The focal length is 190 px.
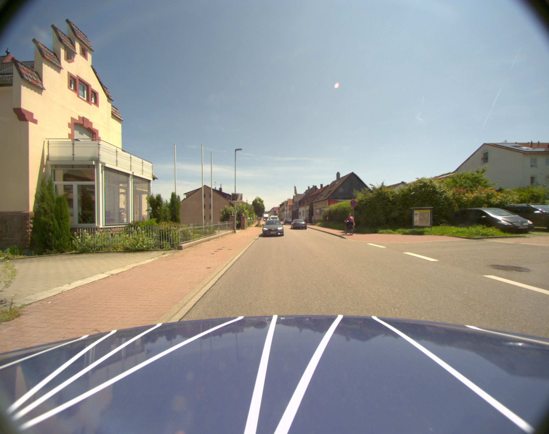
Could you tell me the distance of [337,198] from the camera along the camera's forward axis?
34870 millimetres

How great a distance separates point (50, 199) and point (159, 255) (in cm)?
619

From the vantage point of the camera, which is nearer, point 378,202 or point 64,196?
point 64,196

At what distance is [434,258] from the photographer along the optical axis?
722cm

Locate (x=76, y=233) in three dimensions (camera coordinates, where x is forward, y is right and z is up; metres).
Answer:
(9.86, -10.17, -0.72)

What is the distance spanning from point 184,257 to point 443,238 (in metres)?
14.4

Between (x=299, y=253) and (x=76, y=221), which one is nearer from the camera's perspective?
(x=299, y=253)

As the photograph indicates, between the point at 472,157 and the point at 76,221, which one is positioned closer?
the point at 76,221

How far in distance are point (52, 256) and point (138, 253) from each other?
170 inches

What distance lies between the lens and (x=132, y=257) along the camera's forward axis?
26.9ft

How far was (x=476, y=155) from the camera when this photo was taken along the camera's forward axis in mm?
35871

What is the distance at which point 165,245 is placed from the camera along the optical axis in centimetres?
942

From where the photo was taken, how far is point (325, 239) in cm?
1454

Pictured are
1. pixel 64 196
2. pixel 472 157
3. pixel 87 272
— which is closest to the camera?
pixel 87 272

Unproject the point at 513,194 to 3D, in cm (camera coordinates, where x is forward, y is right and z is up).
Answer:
(1523, 1878, 194)

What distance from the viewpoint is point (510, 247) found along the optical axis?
8.26 meters

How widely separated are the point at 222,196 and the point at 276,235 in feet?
125

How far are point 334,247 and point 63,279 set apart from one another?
10369mm

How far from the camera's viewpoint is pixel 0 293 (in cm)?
292

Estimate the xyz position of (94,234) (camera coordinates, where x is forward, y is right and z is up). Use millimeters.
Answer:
(9858, -9256, -767)

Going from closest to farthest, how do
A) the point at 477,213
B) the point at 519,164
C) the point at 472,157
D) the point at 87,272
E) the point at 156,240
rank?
the point at 87,272 → the point at 156,240 → the point at 477,213 → the point at 519,164 → the point at 472,157

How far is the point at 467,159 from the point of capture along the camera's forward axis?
123 ft

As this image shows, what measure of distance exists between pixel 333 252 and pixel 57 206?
12681 mm
